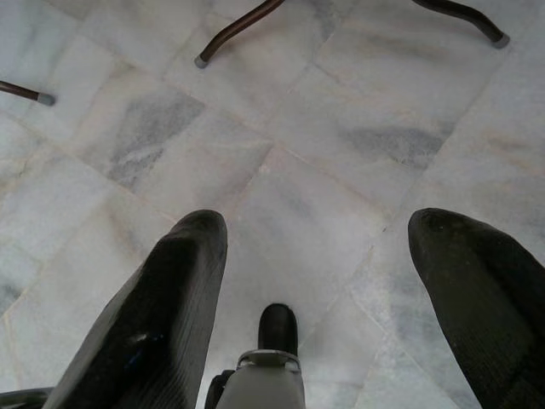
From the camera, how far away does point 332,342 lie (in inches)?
24.66

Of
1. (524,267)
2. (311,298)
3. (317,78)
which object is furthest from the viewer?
(317,78)

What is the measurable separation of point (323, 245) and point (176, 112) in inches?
17.23

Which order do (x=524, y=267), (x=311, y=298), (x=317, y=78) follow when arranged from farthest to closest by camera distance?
(x=317, y=78), (x=311, y=298), (x=524, y=267)

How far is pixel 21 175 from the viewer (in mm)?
798

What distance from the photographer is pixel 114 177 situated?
0.760 metres

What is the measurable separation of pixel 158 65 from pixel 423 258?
0.853 metres

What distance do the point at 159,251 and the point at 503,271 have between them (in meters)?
0.066

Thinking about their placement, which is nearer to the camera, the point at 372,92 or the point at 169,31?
the point at 372,92

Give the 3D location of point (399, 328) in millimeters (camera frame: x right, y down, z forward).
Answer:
(227, 225, 617)

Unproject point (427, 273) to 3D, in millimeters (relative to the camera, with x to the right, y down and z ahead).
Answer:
(40, 18, 89)

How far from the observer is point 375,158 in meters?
0.686

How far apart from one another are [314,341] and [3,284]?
0.677 m

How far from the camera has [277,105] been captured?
2.420 feet

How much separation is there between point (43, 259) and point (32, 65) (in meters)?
0.500

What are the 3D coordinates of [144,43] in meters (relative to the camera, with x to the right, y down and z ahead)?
(-0.314, -0.391, 0.832)

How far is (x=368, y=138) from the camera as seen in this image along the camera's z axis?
2.283ft

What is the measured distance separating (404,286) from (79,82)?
868 mm

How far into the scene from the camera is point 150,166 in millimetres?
753

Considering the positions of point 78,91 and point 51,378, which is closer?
point 51,378

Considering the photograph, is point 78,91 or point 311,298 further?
point 78,91

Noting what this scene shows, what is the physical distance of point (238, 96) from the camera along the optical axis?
75.6cm

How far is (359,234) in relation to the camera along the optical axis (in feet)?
2.162
